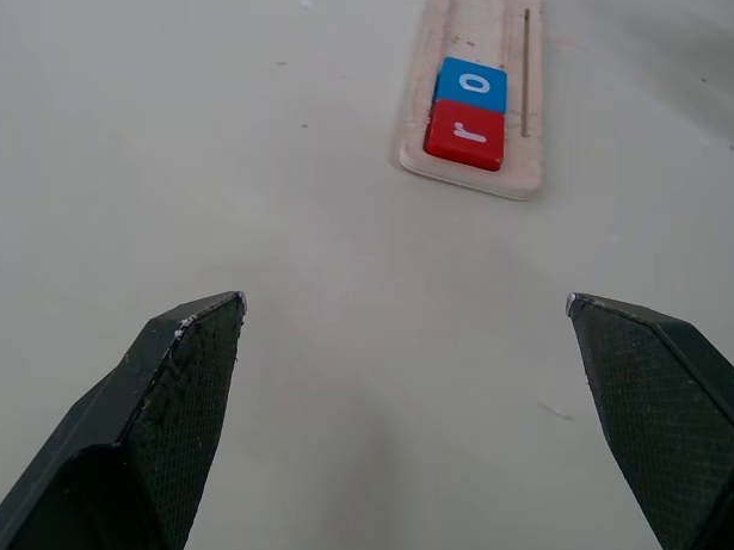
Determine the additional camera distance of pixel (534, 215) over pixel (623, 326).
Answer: Approximately 10.7 cm.
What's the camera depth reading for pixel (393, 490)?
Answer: Approximately 11.7 cm.
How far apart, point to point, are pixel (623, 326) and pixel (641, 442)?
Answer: Approximately 1.9 cm.
